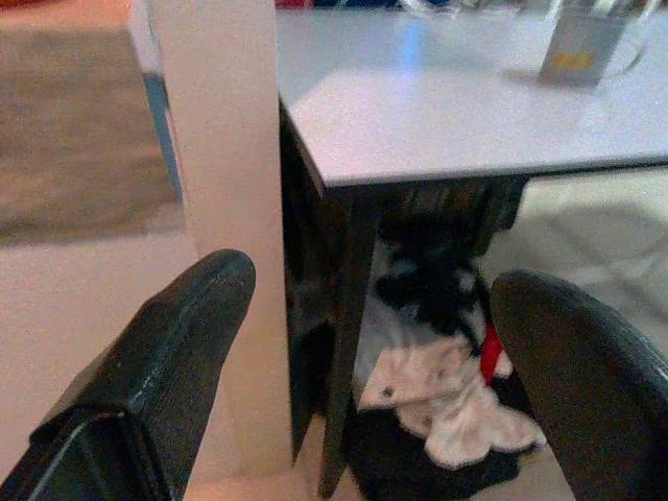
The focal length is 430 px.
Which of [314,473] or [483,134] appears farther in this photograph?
[314,473]

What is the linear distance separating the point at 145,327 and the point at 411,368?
718 mm

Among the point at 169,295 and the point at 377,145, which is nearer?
the point at 169,295

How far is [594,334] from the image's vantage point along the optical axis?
0.07 meters

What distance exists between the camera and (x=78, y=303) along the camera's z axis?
48.2cm

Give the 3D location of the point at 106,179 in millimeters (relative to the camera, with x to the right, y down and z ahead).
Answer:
(-213, -66, 385)

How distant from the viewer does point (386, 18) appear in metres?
0.81

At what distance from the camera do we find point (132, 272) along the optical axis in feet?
1.54

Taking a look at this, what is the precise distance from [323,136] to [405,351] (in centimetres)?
50.5

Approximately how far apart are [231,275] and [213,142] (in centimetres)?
32.4

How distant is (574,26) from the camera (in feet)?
1.68

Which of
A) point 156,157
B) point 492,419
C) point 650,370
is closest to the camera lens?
point 650,370

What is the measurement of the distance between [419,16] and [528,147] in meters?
0.62

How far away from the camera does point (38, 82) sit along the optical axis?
319 millimetres

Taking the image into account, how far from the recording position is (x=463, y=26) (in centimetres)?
79.7

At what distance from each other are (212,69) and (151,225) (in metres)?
0.18

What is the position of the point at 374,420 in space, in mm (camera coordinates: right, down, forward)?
(62, 293, 727)

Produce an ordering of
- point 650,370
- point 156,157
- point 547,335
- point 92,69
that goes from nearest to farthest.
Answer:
point 650,370 → point 547,335 → point 92,69 → point 156,157

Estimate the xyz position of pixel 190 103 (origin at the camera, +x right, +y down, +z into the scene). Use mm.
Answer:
(-126, -126, 358)

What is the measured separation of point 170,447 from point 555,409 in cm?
7.0

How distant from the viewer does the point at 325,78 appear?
478 mm

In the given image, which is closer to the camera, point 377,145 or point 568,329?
point 568,329

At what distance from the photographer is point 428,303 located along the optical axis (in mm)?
827
